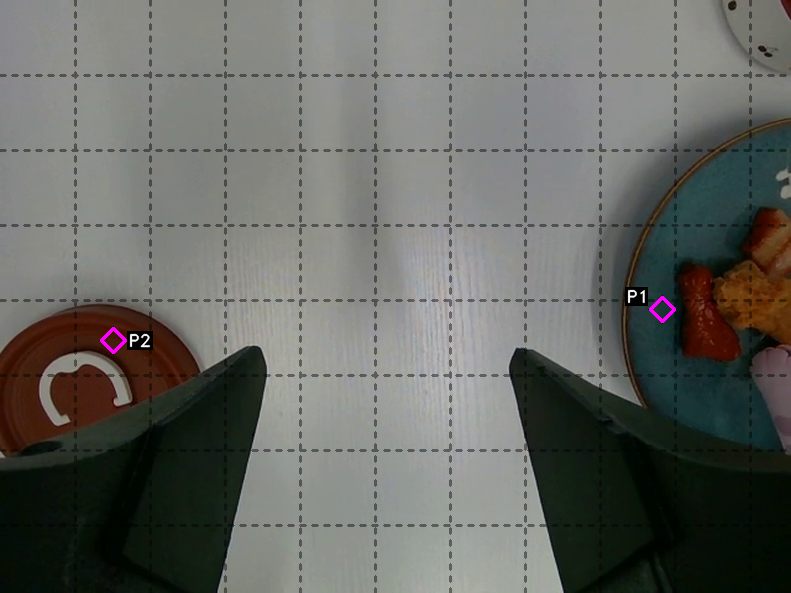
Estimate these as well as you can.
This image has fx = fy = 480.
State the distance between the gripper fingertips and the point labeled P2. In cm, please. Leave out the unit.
19.7
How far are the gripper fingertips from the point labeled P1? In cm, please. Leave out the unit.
21.5
